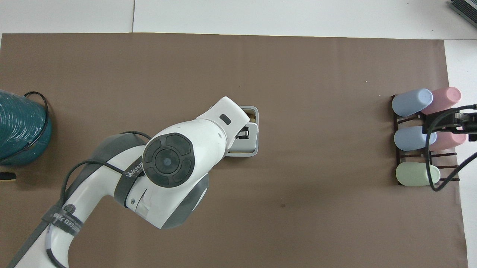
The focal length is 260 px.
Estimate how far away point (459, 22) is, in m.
0.945
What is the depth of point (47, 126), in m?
0.850
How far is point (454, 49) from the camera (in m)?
0.929
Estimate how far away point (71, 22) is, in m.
0.936
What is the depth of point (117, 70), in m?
0.900
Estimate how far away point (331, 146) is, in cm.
88.3
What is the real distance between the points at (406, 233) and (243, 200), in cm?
55.1
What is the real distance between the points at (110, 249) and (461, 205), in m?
1.160
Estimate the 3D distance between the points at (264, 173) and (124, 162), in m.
0.548
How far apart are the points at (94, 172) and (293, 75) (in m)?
0.723
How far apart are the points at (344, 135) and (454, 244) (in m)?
0.492
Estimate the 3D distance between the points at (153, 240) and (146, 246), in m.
0.028
